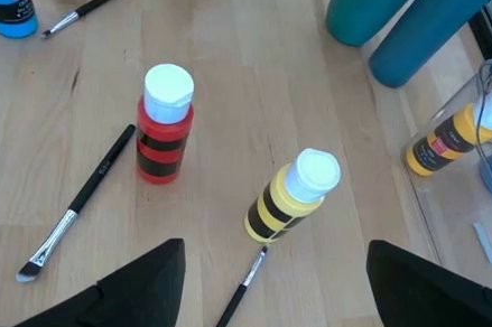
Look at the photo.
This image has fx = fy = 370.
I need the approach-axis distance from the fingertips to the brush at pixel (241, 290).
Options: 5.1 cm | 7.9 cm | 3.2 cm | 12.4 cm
12.4 cm
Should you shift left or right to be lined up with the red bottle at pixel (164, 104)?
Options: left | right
left
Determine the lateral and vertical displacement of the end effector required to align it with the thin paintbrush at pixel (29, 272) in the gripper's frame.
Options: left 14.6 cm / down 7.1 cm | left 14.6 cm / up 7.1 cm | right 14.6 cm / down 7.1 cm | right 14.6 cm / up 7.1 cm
left 14.6 cm / down 7.1 cm
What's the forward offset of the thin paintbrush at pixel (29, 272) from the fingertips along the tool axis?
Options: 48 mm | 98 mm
98 mm
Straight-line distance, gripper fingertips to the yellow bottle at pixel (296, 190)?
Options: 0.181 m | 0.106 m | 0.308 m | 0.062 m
0.106 m
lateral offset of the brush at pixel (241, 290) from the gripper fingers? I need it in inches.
left 0.6 in
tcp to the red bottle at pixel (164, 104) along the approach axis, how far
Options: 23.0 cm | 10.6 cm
10.6 cm
